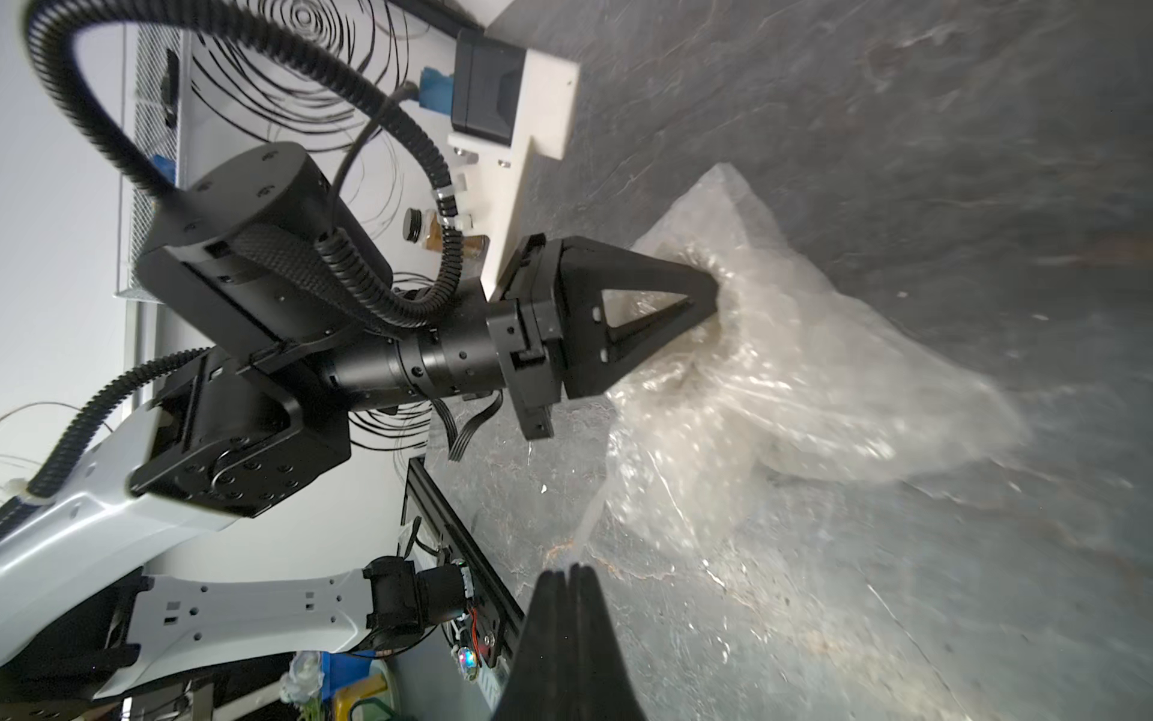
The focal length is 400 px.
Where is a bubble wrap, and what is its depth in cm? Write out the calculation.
Location: (794, 386)
Opposite edges: (658, 545), (861, 302)
Apparent size = √((861 − 658)² + (545 − 302)²) = 317 px
Real size ≈ 12.2 cm
Distance from the camera = focal length × real size / apparent size = 400 × 12.2 / 317 = 15.4 cm
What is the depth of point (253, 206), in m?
0.135
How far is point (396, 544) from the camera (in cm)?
81.0
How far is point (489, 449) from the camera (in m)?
0.541
